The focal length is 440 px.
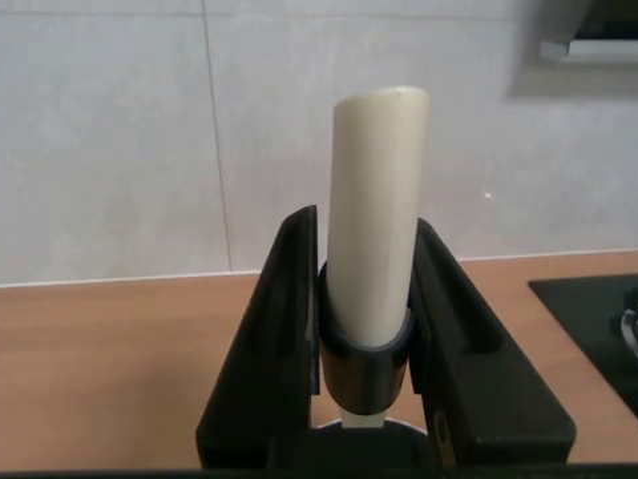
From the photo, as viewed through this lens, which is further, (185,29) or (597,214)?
(597,214)

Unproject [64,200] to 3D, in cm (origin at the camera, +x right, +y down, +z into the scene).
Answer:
(-39.3, -6.1, 66.5)

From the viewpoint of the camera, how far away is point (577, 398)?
0.56m

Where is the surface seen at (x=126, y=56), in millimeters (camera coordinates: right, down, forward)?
(-250, -239, 562)

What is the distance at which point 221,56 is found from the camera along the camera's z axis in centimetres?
57.9

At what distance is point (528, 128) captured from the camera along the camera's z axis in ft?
2.32

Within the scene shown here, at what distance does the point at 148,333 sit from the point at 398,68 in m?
0.52

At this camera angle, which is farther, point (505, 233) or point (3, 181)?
point (505, 233)

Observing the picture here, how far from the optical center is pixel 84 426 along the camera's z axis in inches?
19.00

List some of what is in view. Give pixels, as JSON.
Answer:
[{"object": "utensil handle", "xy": [375, 200]}]

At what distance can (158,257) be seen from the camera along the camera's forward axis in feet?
2.46

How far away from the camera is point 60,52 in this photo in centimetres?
54.8

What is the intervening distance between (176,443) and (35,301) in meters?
0.34

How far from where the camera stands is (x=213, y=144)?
0.65 metres

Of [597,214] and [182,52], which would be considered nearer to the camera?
[182,52]

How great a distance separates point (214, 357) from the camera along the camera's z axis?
577 mm

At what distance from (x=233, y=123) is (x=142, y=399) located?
393mm

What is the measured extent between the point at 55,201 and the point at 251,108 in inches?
13.36
